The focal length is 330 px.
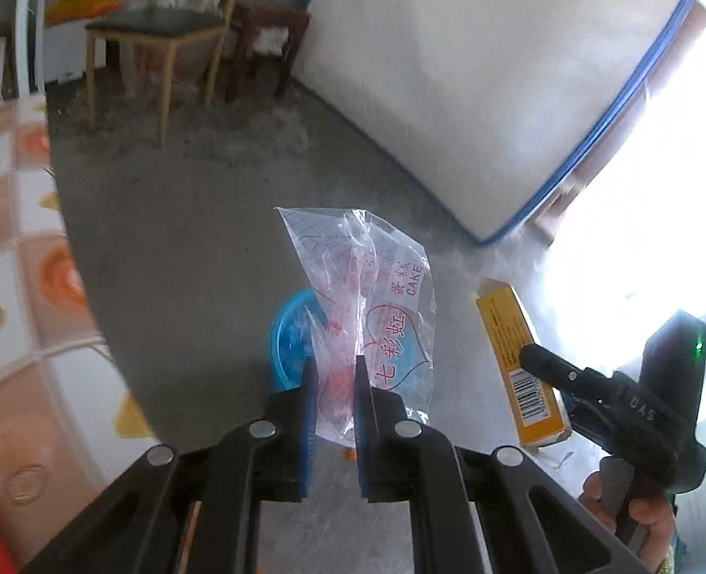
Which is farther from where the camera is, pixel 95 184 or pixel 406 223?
pixel 406 223

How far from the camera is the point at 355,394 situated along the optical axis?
3.94 inches

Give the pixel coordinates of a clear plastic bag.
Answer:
(372, 299)

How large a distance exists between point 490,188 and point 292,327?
3.257ft

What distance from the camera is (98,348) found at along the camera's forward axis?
156 mm

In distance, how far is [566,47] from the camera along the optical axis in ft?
2.386

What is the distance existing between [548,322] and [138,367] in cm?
141.5

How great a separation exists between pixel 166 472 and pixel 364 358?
8.2cm

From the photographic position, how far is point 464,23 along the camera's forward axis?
0.900 m

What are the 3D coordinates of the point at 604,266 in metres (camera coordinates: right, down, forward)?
(1.945, -0.156, 2.002)

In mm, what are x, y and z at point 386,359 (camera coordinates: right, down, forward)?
(14, 29, 132)

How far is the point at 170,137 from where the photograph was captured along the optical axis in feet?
3.100

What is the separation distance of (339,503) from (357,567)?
6.06 inches

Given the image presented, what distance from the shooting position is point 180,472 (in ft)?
0.212

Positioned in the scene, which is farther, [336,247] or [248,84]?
[248,84]

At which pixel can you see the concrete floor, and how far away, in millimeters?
(184,223), 786 millimeters

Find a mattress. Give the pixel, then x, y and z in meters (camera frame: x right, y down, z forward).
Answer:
(469, 77), at (0.446, -0.776, 1.003)

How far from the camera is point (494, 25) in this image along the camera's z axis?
33.09 inches

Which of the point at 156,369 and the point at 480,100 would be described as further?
the point at 480,100

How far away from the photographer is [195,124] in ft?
3.391

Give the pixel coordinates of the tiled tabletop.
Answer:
(11, 288)

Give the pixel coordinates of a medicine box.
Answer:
(513,366)

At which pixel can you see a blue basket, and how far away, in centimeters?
(289, 336), 52.3 centimeters
